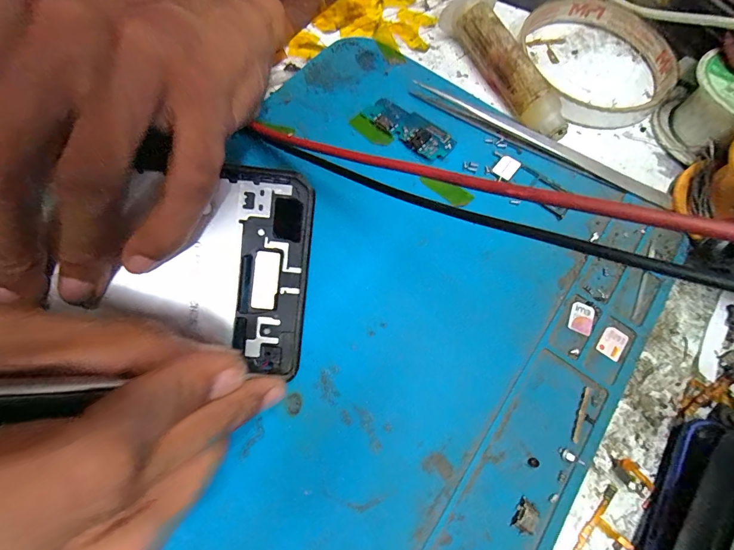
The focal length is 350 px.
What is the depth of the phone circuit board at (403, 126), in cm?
17.1
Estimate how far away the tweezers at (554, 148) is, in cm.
16.8
